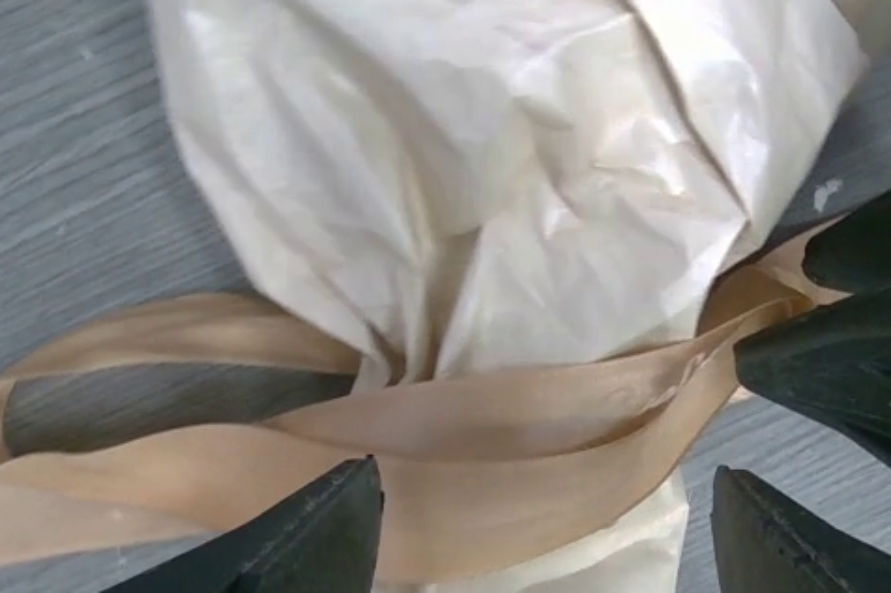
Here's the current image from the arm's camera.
How far must I translate sideways so my jaws align with the tan ribbon at (x=521, y=455)? Report lengths in centimeters. Digits only. Use signs: + is right.
Answer:
-0.4
tcp to the tan ribbon at (x=521, y=455) along the approach axis, how far
Report lengths in centimeters. Digits only.
Answer:
1.1
